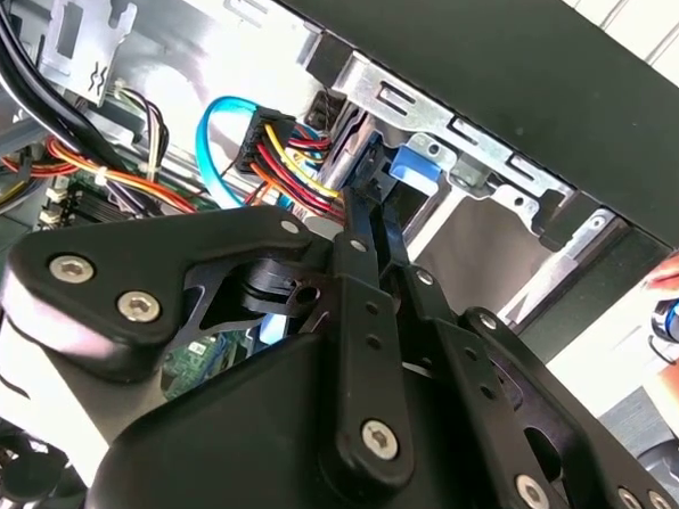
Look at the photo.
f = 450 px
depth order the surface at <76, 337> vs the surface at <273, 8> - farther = The surface at <273, 8>.
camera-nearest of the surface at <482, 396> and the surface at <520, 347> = The surface at <482, 396>.
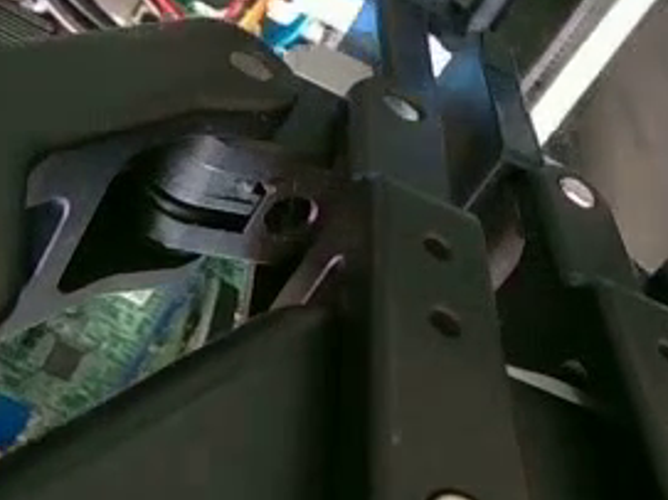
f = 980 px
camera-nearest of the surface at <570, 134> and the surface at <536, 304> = The surface at <536, 304>.
